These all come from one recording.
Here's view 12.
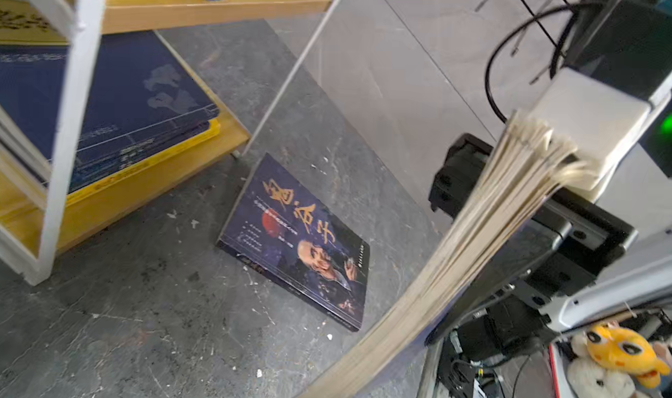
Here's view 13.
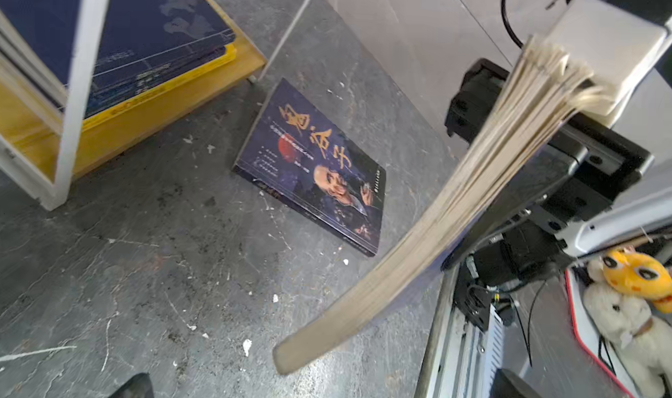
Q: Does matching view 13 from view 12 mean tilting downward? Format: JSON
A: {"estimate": "yes"}
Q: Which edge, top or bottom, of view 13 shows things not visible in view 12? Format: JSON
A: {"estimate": "bottom"}
